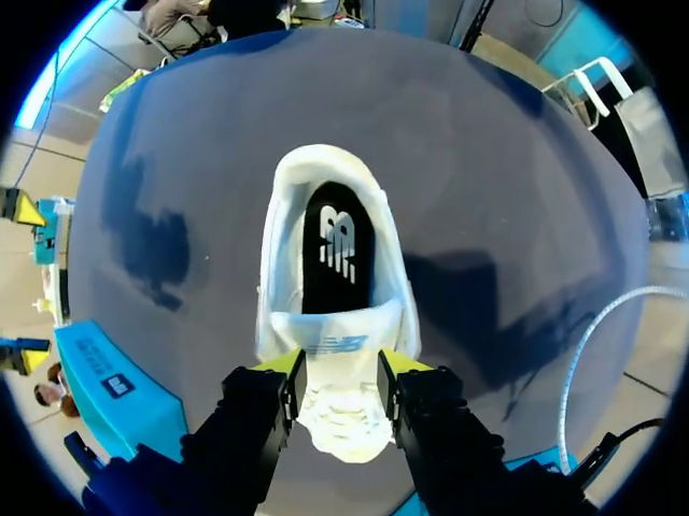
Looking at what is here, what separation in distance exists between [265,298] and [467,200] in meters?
0.212

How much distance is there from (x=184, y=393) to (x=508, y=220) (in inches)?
19.69

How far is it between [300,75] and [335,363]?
1.066 ft

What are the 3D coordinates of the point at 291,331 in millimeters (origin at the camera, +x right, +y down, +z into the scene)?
(-27, 36, 114)

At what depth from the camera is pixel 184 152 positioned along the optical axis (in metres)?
0.239

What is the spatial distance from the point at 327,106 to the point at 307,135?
0.046 metres

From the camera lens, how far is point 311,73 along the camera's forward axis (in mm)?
220

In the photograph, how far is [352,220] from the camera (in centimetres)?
17.2

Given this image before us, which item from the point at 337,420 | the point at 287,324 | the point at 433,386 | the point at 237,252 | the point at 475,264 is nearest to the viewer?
the point at 433,386

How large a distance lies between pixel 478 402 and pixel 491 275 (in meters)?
0.161

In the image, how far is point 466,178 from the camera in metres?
0.207

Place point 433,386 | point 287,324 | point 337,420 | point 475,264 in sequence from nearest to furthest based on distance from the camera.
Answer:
point 433,386 < point 287,324 < point 337,420 < point 475,264

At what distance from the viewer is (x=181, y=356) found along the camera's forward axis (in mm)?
244

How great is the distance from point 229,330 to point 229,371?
58mm

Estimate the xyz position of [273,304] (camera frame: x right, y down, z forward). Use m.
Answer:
(-0.044, 0.026, 0.139)

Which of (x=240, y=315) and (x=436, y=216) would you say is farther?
(x=240, y=315)

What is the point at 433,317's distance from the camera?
213 mm

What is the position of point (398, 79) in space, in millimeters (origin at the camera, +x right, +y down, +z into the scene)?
(70, -231, 210)

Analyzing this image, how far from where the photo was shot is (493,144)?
0.201 meters

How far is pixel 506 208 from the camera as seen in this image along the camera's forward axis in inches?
7.97

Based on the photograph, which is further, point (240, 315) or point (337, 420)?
point (240, 315)

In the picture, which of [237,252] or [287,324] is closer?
[287,324]

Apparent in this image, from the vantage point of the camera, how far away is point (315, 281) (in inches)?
6.97
